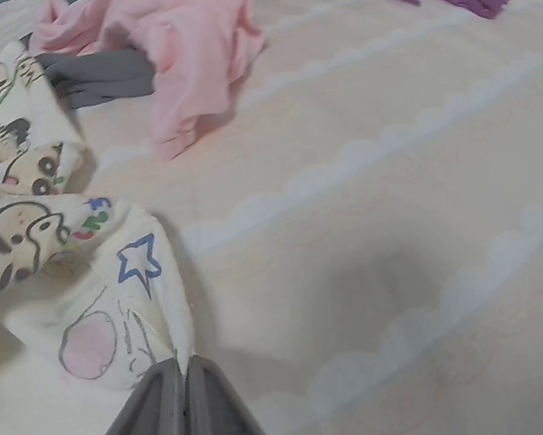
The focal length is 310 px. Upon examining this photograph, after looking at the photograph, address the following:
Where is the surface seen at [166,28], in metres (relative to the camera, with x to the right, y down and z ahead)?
(-0.055, -0.111, 0.153)

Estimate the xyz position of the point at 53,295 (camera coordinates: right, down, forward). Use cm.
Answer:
(-8.2, 3.2, 9.7)

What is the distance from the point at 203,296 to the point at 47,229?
2.61 inches

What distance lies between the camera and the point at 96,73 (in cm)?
18.0

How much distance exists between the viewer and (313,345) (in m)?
0.11

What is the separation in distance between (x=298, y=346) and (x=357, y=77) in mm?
166

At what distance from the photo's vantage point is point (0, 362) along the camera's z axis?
9.2 centimetres

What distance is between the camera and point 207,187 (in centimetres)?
14.8

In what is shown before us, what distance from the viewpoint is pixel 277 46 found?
0.22 m

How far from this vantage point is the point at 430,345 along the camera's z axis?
10.8 centimetres

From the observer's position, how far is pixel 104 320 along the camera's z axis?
95 mm

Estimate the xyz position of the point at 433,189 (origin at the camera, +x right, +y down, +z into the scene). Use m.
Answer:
(0.077, -0.012, 0.144)

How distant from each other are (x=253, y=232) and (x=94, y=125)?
0.456 feet

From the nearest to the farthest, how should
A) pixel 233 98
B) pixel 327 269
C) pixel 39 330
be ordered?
pixel 39 330, pixel 327 269, pixel 233 98

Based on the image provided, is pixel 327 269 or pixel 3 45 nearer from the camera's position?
pixel 327 269

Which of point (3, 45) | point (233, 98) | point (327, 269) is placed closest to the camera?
point (327, 269)

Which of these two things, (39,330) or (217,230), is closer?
(39,330)

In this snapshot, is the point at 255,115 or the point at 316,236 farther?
the point at 255,115

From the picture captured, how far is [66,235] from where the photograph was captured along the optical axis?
0.10m

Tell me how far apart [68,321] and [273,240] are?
0.09 m

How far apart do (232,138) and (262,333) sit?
0.10m

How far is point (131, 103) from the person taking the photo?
191 mm

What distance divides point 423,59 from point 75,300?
25.6cm
